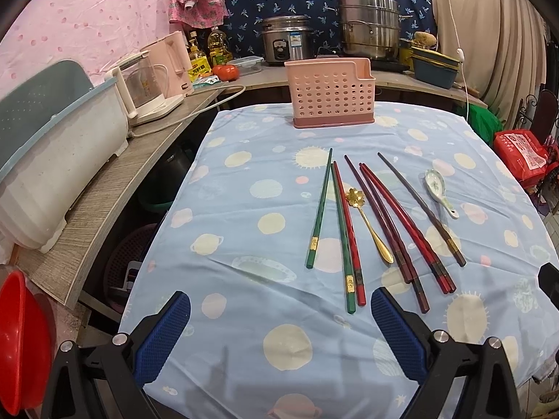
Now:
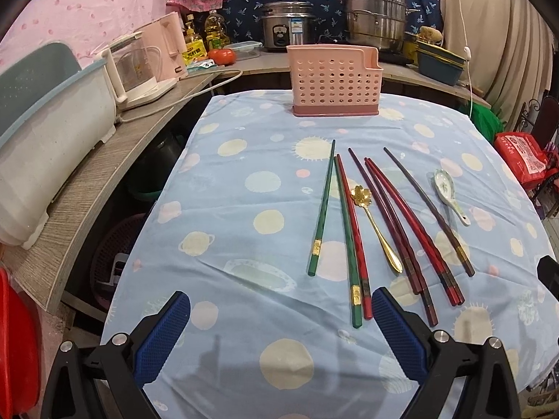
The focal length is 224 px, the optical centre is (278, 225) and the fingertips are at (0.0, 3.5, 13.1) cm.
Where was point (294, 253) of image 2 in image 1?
[294, 249]
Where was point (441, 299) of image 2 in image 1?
[432, 287]
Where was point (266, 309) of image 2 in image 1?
[269, 298]
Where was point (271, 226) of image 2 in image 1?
[273, 227]
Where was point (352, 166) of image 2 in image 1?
[347, 171]
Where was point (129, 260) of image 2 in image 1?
[144, 263]
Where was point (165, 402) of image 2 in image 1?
[174, 386]
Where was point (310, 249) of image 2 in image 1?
[308, 245]
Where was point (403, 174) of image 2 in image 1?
[396, 176]
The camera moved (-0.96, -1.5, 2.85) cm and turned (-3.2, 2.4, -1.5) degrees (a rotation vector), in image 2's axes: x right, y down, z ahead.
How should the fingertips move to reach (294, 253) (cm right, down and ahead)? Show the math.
Match in image 1: (294, 249)
Lens distortion: small
With the camera's turn undone = (294, 249) rotated by (3.2, -2.4, 1.5) degrees = (284, 237)
Disparity in y = 237 - 253 = -16 px
Pixels from centre = 237 - 225 = 12 px
Depth = (focal length · move down - pixels from centre · move ahead) / disparity = (224 · (-1.5) - 12 · 2.85) / (-16) = (-336 - 34.2) / (-16) = -370.2 / (-16) = 23.1 cm
Right of the camera = (x - centre x) · depth / focal length = (294 - 278) · 23.1 / 224 = 1.7 cm
Down from the camera = (y - centre y) · depth / focal length = (253 - 225) · 23.1 / 224 = 2.9 cm
Offset = (right, down, depth) - fingertips = (1.7, 2.9, 23.1) - (0.0, 3.5, 13.1) = (1.7, -0.6, 10.0) cm
Between the fingers? no
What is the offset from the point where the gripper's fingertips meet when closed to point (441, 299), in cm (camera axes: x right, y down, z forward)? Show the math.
Match in image 1: (432, 287)
Lens distortion: too large to triangulate
Depth ≈ 17.6 cm
Right of the camera ≈ 16.7 cm
Down from the camera ≈ 7.6 cm
Offset = (right, down, depth) - fingertips = (16.7, 7.6, 17.6) - (0.0, 3.5, 13.1) = (16.7, 4.1, 4.5) cm
Between the fingers? no
